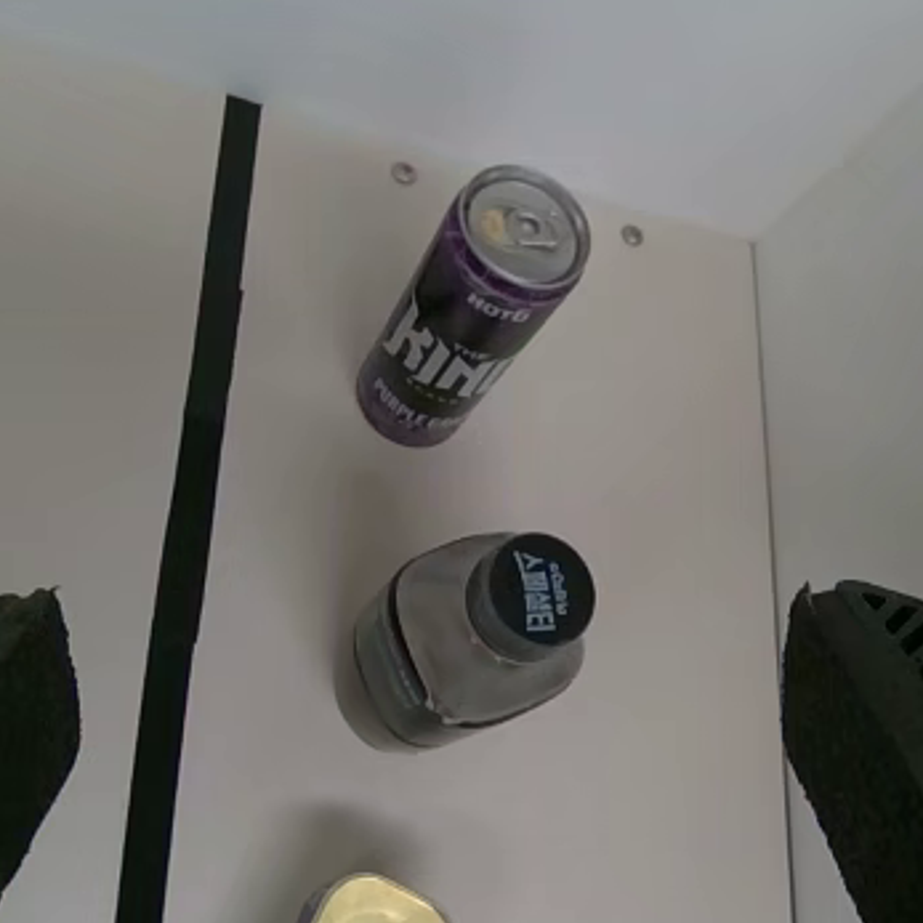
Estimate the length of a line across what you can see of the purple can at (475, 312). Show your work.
Physical span: about 5.2 cm
Edge pixels: (418, 266), (519, 348)
Span in the image = sqrt((519 - 418)^2 + (348 - 266)^2) = 130 px
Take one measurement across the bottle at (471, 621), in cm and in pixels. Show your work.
Physical span: about 6.4 cm
Edge pixels: (443, 545), (508, 717)
Span in the image = sqrt((508 - 443)^2 + (717 - 545)^2) = 184 px
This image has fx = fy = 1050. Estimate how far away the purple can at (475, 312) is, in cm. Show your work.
Distance from the camera = focal length * physical span / span in the image = 1050 * 5.2 / 130 = 42.0 cm
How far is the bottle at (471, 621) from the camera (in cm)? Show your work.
Distance from the camera = focal length * physical span / span in the image = 1050 * 6.4 / 184 = 36.5 cm
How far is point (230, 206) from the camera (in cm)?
52.5
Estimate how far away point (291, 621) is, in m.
0.473
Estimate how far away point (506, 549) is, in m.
0.338
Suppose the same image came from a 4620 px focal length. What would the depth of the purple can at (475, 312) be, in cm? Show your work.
Distance from the camera = focal length * physical span / span in the image = 4620 * 5.2 / 130 = 184.8 cm
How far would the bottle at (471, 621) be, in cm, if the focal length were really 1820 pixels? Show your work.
Distance from the camera = focal length * physical span / span in the image = 1820 * 6.4 / 184 = 63.3 cm
